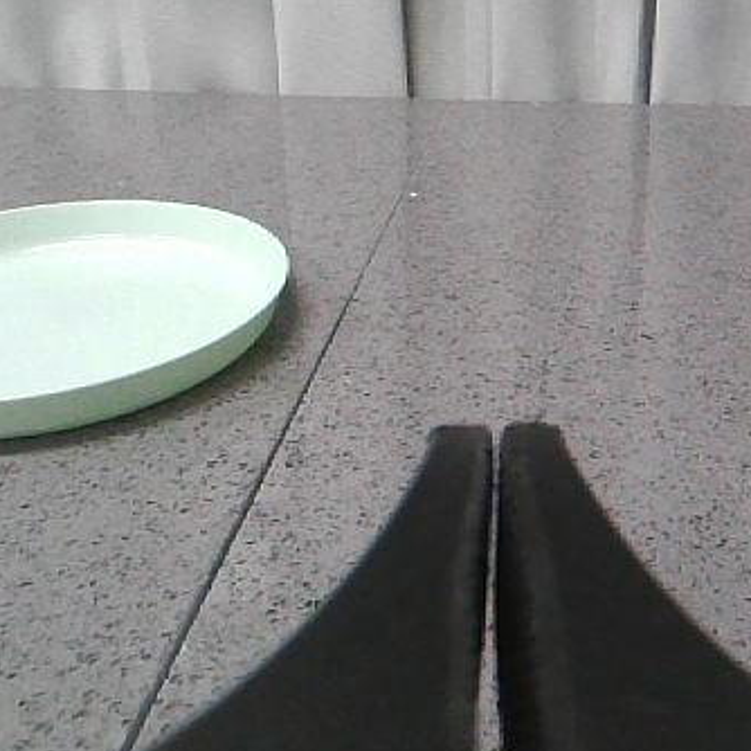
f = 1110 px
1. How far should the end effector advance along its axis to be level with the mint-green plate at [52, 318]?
Projected onto the approach axis, the distance from the fingertips to the mint-green plate at [52, 318] comes to 30.2 centimetres.
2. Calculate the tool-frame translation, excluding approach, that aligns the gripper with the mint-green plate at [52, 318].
The sideways and vertical offset from the gripper's axis to the mint-green plate at [52, 318] is 17.7 centimetres left and 12.3 centimetres down.
